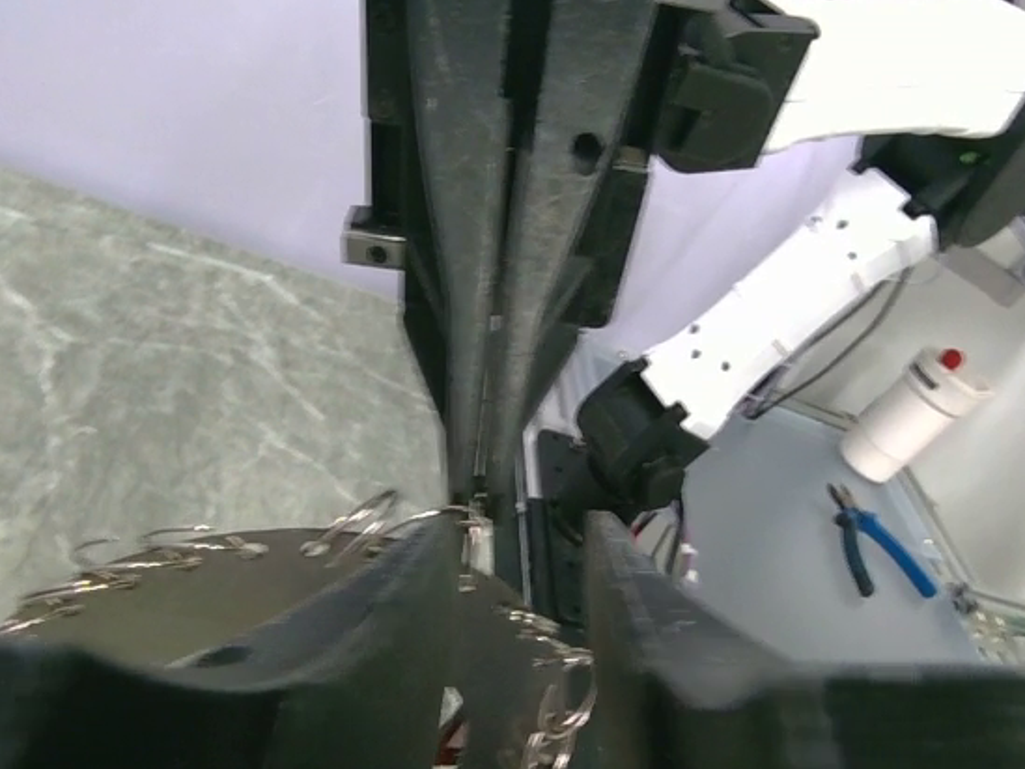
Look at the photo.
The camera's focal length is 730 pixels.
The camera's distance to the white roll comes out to 82.9 cm.
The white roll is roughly 7.9 cm across.
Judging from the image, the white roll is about 17.8 cm long.
